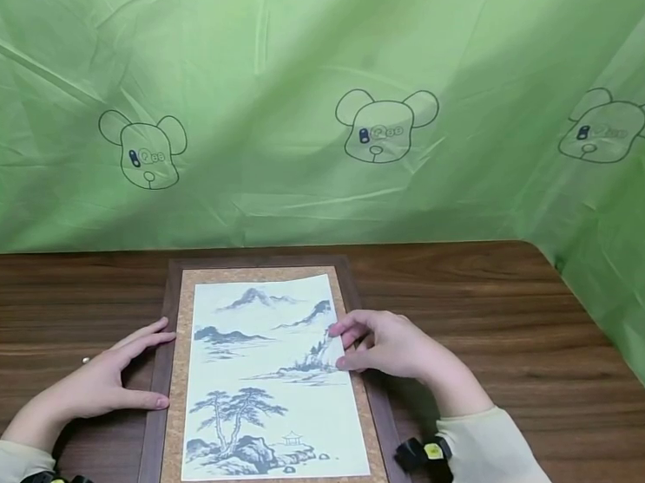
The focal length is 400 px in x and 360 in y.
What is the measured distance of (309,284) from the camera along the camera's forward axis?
62.7 centimetres

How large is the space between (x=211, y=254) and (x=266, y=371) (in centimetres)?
24.9

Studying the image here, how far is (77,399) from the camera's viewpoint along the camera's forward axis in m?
0.398

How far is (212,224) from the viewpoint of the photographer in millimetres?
646

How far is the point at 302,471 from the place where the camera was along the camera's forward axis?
45.1cm

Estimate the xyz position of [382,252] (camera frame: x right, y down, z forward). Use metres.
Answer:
(0.101, 0.020, 0.724)

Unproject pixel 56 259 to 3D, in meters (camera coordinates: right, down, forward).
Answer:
(-0.463, 0.034, 0.637)

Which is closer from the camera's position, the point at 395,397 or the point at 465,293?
the point at 395,397

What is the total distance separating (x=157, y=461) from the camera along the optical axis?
427 millimetres

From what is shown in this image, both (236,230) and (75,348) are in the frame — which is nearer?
(75,348)

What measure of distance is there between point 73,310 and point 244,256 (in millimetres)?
286

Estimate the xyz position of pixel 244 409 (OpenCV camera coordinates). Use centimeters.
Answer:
(-9.5, 23.1, 48.9)

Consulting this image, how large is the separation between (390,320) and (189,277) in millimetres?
317

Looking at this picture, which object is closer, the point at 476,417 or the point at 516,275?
the point at 476,417

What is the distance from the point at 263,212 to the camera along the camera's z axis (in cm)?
64.1

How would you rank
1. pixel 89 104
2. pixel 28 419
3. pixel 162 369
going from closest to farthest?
1. pixel 28 419
2. pixel 89 104
3. pixel 162 369

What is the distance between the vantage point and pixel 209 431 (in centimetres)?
46.3

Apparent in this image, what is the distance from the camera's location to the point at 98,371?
439mm

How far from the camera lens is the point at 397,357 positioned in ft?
1.544

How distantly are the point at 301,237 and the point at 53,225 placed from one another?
16.05 inches

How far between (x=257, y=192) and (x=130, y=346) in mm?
304

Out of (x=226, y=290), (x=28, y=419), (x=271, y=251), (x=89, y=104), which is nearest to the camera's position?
(x=28, y=419)

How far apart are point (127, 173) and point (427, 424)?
0.535m
